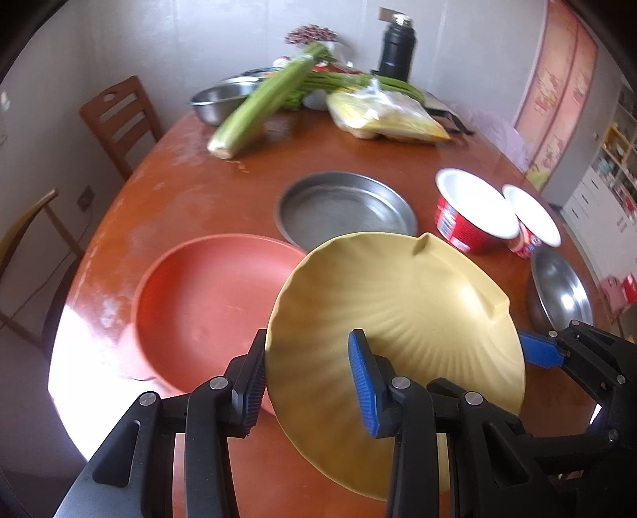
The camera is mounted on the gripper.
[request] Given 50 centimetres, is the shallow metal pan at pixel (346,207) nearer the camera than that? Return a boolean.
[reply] true
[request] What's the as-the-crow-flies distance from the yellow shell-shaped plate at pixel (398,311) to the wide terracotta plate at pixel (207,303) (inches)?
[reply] 5.8
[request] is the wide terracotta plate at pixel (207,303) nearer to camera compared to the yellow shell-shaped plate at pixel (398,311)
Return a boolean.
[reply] false
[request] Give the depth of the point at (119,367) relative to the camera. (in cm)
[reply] 15.0
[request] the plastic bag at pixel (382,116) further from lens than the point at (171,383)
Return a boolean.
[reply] true
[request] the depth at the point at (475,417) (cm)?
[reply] 5.5
